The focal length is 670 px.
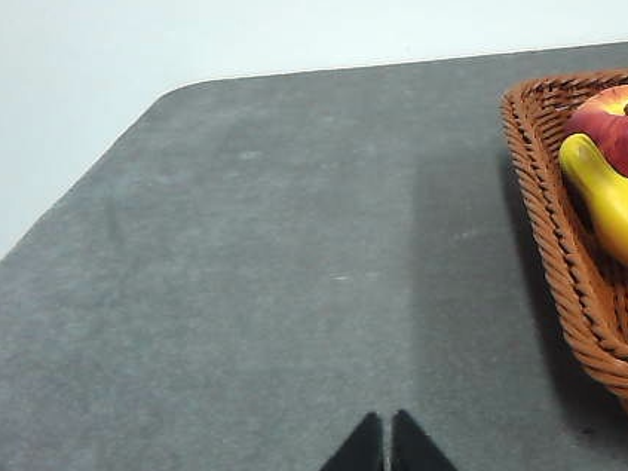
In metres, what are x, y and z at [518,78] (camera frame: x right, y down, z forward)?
(0.191, -0.148, 0.624)

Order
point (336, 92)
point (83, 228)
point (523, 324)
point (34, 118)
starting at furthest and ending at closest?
point (34, 118), point (336, 92), point (83, 228), point (523, 324)

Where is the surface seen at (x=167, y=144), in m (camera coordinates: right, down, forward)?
(-0.126, -0.078, 0.609)

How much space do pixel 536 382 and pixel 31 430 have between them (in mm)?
223

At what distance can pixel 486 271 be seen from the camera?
361 mm

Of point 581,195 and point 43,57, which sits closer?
point 581,195

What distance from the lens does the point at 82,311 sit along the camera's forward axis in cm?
39.1

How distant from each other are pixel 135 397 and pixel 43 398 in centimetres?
4.5

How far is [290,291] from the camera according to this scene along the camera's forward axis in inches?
14.74

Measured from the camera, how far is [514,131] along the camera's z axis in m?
0.36

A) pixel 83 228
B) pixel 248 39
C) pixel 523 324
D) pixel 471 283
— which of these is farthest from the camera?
pixel 248 39

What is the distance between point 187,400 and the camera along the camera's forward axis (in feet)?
1.02

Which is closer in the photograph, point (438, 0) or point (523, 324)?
point (523, 324)

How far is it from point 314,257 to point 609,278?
0.17 meters

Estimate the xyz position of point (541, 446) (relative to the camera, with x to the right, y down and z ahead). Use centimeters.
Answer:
(8.8, 8.2, 25.2)

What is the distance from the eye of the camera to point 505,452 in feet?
0.83

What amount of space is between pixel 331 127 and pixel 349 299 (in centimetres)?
25.9

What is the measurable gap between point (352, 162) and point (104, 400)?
10.39 inches

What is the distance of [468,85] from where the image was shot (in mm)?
627

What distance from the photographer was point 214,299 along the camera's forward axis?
380 mm

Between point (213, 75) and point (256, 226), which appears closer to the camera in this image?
point (256, 226)

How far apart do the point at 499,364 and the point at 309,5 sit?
1.631 feet

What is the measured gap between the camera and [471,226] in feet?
1.33
